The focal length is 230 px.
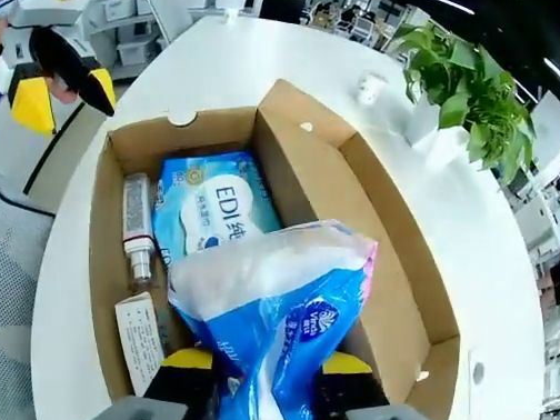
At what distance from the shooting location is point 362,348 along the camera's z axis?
12.2 cm

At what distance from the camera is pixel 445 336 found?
187 mm

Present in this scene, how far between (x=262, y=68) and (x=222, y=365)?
1.959 ft

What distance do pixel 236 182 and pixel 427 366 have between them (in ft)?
0.871

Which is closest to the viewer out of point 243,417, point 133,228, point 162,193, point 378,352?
point 243,417

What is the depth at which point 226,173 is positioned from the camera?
23.8 cm

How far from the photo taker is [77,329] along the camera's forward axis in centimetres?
13.8

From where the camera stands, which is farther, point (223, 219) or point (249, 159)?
point (249, 159)

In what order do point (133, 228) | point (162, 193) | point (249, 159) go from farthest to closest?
1. point (249, 159)
2. point (162, 193)
3. point (133, 228)

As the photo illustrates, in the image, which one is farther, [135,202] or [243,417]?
[135,202]

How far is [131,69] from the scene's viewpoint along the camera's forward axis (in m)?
1.647

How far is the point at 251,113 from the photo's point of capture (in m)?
0.226

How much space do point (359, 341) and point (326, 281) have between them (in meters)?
0.083

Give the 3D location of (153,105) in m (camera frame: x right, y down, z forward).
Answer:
(-0.215, -0.192, 0.340)

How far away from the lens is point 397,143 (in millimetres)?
446

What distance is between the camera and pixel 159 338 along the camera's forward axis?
0.375ft

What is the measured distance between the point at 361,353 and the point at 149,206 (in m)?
0.222

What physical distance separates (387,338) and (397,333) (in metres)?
0.023

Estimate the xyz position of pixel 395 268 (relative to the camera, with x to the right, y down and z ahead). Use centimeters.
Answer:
(12.2, 5.8, 22.1)

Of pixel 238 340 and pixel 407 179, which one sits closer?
pixel 238 340

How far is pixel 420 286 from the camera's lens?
8.75 inches

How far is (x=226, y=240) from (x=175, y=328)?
0.296 ft

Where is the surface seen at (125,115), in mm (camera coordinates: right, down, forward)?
(-257, -172, 314)
